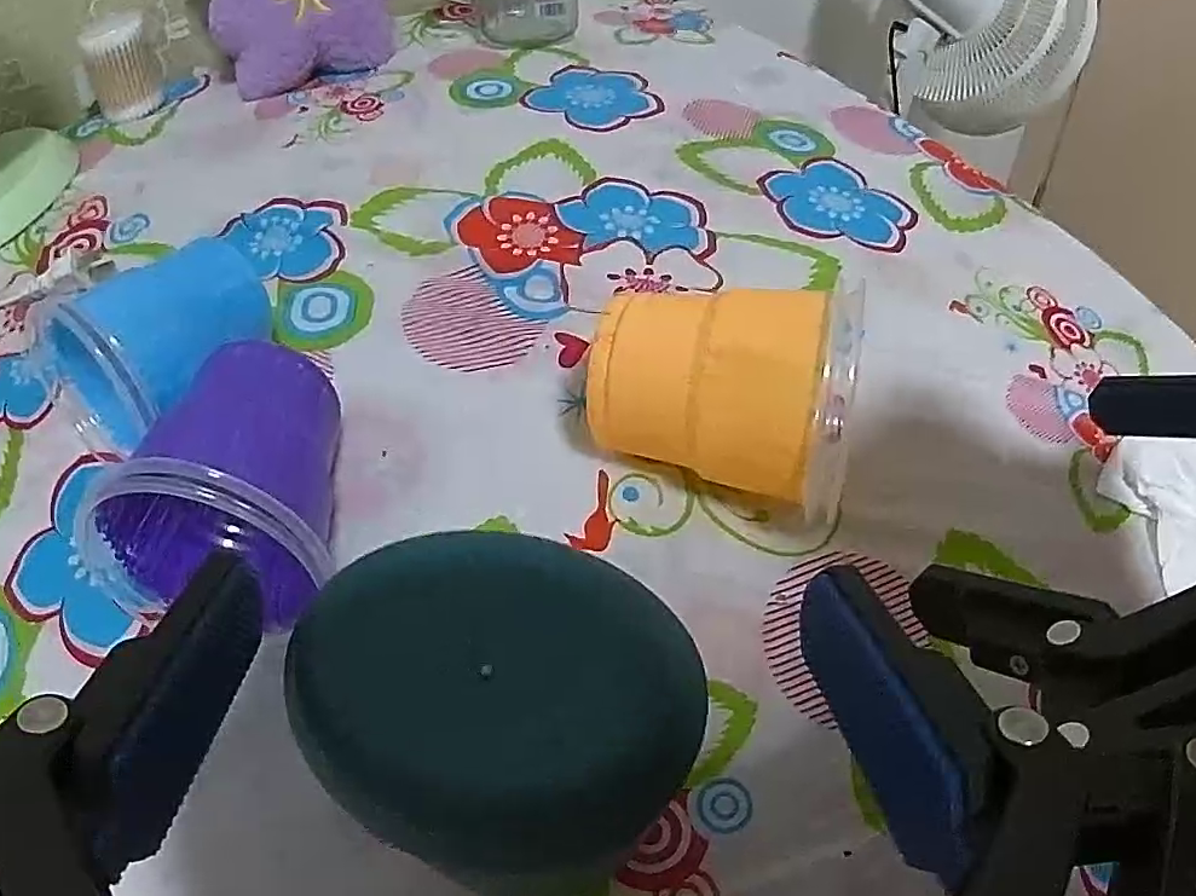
- Panning a tight window horizontally from the white fan toward the dark green cup at (496, 707): is that a pan to the left or right?
- left
- If a box is put right beside the white fan on its right-hand side in the picture, is it horizontally closer to the cotton swab jar than the white fan is?
- no
- If the orange cup at (720, 393) is handed over to where the purple cup at (230, 484) sits, which way does it travel in the image, right or left?
- left
- Picture this frame reflected across its vertical center line. On which side of the cotton swab jar, right or left, does the dark green cup at (496, 707) land?
- left
- If the photo were read like a map with north at the top, which of the blue cup at (163, 333) or the purple cup at (230, 484) would be further south?
- the purple cup
- Which is nearer to bumping into the bottom border of the picture: the white fan or the dark green cup at (496, 707)?
- the dark green cup
